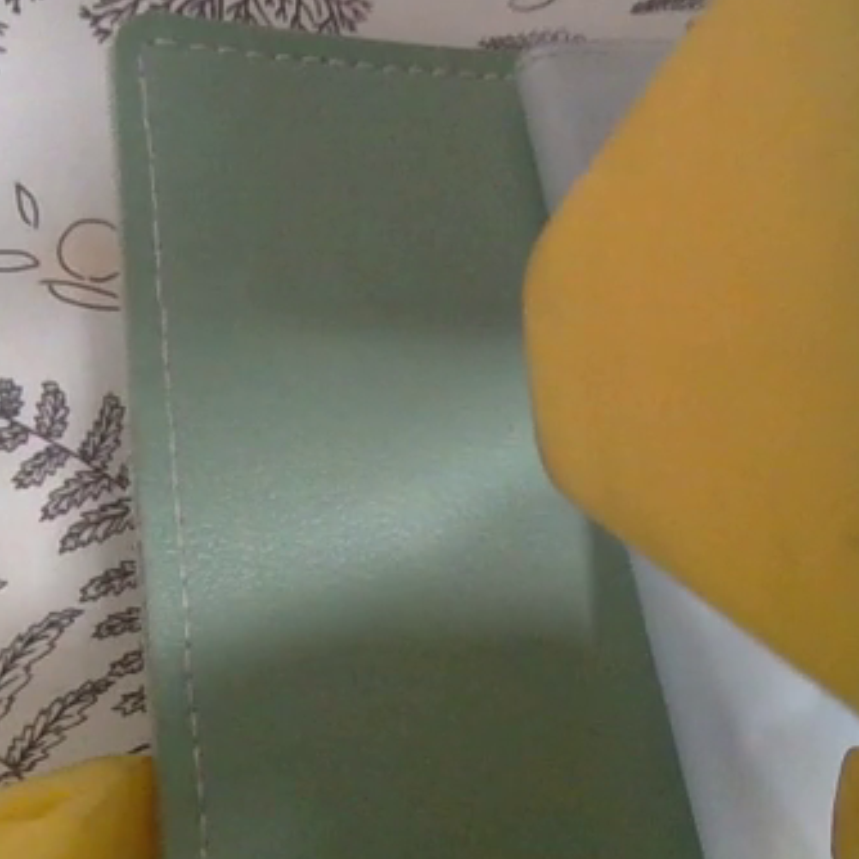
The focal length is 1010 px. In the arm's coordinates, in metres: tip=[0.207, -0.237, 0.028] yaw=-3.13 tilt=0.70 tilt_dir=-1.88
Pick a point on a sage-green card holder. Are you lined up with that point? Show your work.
Sage-green card holder: pixel (433, 839)
Spot straight below the gripper: (495, 787)
Offset right in the picture ≈ -0.006 m
Offset up in the picture ≈ -0.004 m
Picture right, in the arm's axes = (cos(yaw), sin(yaw)) = (cos(-3.13), sin(-3.13)) = (-1.000, -0.012)
Picture up, in the arm's axes = (-sin(yaw), cos(yaw)) = (0.012, -1.000)
Move = offset right × picture right + offset up × picture up = -0.006 × (-1.000, -0.012) + (-0.004) × (0.012, -1.000) = (0.006, 0.004) m
Target = tip + move = (0.207, -0.237) + (0.006, 0.004) = (0.213, -0.233) m
Length of the move = √(0.006² + 0.004²) = 0.007 m
Lined up (within 0.02 m)? 0.007 < 0.02, so yes
